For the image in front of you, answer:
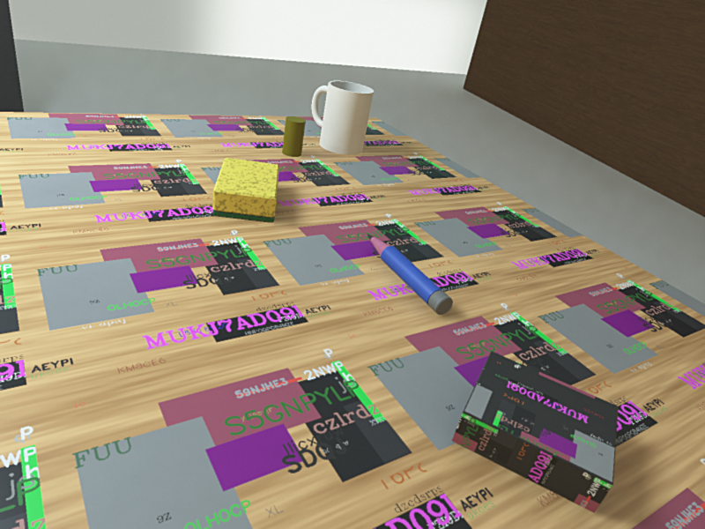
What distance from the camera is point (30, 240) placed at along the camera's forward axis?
17.45 inches

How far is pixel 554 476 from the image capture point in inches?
12.06

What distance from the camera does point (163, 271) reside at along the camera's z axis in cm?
43.9

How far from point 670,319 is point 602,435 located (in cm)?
26.4

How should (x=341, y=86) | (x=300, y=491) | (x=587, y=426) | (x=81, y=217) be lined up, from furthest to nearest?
(x=341, y=86), (x=81, y=217), (x=587, y=426), (x=300, y=491)

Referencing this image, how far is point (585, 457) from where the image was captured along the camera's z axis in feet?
0.997

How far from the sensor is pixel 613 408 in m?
0.346

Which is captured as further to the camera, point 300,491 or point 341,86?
point 341,86

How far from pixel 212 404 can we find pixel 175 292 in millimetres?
125

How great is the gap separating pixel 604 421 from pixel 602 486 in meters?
0.050

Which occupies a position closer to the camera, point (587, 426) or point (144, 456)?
point (144, 456)

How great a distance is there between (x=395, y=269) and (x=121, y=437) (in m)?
0.280

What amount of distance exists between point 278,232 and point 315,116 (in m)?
0.351

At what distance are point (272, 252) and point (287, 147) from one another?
27.9 centimetres

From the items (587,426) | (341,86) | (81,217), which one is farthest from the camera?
(341,86)

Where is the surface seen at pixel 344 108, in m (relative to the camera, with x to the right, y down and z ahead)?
(-0.012, -0.226, 0.750)

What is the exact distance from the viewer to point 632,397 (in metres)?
0.404

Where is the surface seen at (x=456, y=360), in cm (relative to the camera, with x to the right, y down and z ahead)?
(8.1, 7.4, 40.5)

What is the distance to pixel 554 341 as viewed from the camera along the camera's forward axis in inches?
17.77

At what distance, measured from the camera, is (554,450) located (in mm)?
304

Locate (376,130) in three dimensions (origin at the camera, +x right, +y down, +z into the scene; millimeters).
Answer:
(44, -241, 934)

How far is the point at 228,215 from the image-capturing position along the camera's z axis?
540mm

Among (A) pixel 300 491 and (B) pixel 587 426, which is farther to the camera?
(B) pixel 587 426
